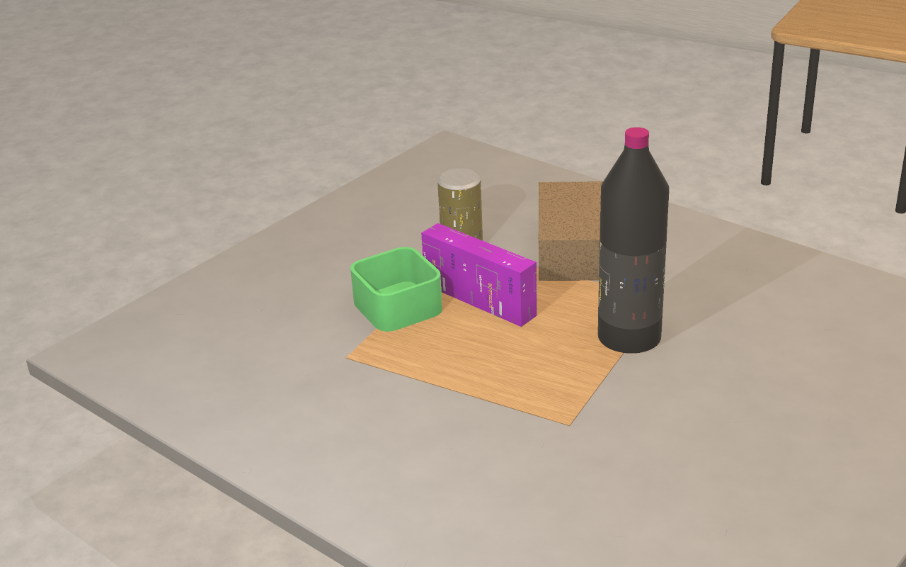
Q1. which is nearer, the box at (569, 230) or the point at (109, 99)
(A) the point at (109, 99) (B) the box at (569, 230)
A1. (B)

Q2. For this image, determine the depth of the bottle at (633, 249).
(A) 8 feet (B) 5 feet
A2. (B)

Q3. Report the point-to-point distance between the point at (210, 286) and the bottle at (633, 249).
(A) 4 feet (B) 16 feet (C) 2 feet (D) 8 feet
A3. (C)

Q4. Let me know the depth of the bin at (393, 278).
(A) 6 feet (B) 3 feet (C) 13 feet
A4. (A)

